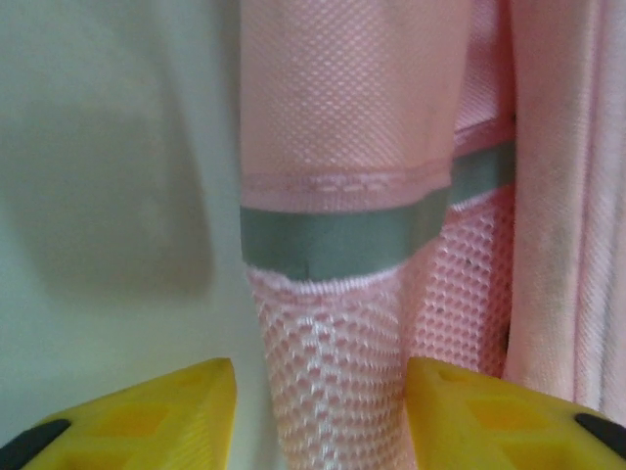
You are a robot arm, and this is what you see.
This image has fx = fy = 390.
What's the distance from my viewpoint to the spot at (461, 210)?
3.8 in
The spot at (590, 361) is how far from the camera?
3.6 in
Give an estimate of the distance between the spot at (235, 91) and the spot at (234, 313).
2.1 in
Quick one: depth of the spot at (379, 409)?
3.0 in
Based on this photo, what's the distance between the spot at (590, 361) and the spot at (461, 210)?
1.9 in
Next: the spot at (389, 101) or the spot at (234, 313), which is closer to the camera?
the spot at (389, 101)
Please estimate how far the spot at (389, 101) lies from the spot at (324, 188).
0.8 in
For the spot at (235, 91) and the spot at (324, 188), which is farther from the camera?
the spot at (235, 91)
